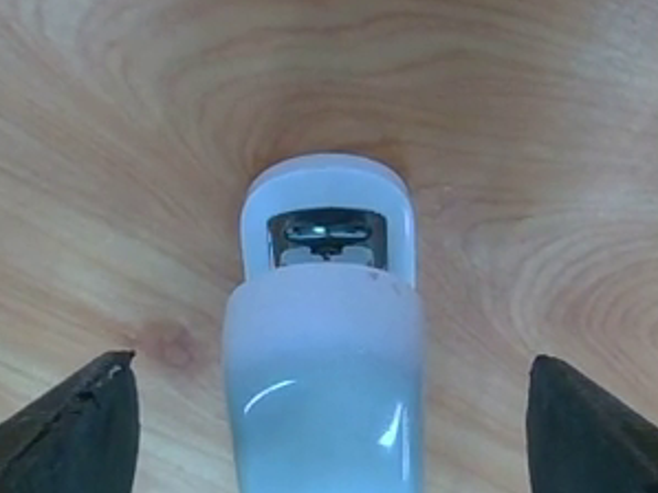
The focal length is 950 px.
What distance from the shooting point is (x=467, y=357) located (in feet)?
0.607

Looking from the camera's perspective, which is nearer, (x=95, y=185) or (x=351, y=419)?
(x=351, y=419)

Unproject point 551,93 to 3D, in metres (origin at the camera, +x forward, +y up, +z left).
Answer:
(0.158, 0.025, -0.037)

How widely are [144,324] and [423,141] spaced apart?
64mm

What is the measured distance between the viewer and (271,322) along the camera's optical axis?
0.415 feet

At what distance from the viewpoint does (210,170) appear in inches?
6.56

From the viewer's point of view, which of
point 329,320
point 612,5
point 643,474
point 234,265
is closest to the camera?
point 643,474

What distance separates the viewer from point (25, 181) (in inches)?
6.63

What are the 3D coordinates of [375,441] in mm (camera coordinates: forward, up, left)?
(132, -27, -6)

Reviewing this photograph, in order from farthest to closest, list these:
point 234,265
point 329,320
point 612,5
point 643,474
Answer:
1. point 234,265
2. point 612,5
3. point 329,320
4. point 643,474

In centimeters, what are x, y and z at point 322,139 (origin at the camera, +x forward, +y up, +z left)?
(16.3, 1.8, 0.1)

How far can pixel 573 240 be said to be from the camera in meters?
0.171

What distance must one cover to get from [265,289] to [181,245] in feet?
0.156

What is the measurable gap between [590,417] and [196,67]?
0.085 meters

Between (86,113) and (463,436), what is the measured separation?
0.321 feet

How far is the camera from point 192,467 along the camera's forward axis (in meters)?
0.201

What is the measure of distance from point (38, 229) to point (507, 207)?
0.084 metres

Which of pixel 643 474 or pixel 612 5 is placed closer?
pixel 643 474

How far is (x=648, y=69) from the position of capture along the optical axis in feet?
0.509

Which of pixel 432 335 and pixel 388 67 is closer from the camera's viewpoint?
pixel 388 67

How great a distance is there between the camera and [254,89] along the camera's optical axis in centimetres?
15.9

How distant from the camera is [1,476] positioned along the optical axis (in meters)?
0.093
